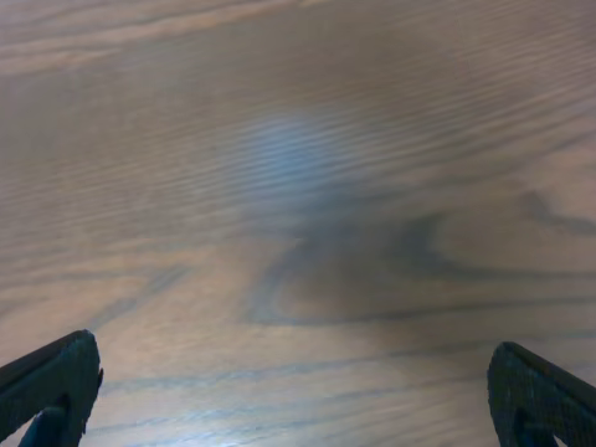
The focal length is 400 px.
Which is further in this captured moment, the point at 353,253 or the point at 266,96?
the point at 266,96

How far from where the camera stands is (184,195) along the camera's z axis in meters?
0.257

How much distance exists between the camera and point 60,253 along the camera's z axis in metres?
0.253

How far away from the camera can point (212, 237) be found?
24.6 cm

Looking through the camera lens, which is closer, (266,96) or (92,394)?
(92,394)

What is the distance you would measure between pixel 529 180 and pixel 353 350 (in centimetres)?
14.4

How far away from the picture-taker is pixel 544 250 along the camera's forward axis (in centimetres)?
22.5

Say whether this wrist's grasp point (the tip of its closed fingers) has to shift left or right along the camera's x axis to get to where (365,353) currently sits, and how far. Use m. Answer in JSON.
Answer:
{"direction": "right", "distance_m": 0.038}

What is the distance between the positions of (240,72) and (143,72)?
73 millimetres

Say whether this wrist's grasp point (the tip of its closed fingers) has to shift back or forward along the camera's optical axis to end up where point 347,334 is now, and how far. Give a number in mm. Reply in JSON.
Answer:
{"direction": "forward", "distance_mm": 126}

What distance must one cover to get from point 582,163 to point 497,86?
70 mm

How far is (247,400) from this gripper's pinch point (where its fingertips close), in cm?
13.7

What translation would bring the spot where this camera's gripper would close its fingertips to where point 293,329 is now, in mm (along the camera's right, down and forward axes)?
(-1, 25, 130)

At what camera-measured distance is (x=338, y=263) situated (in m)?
0.234

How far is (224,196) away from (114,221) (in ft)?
0.239

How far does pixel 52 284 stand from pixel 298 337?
157mm

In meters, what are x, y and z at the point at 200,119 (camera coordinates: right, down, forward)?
(-0.067, -0.071, 0.274)

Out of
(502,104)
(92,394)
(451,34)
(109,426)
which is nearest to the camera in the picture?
(92,394)

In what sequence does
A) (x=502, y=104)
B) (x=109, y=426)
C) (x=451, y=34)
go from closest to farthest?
1. (x=109, y=426)
2. (x=502, y=104)
3. (x=451, y=34)

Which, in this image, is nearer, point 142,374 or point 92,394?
point 92,394

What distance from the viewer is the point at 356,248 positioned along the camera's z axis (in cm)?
23.5

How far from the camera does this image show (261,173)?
257 millimetres

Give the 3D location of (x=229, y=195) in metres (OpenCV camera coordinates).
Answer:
(-0.044, -0.018, 0.254)

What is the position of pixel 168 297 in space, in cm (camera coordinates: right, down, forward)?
(-7.7, 4.4, 23.7)

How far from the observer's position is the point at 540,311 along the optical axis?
215 millimetres

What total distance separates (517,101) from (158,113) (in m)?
0.238

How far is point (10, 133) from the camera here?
287 millimetres
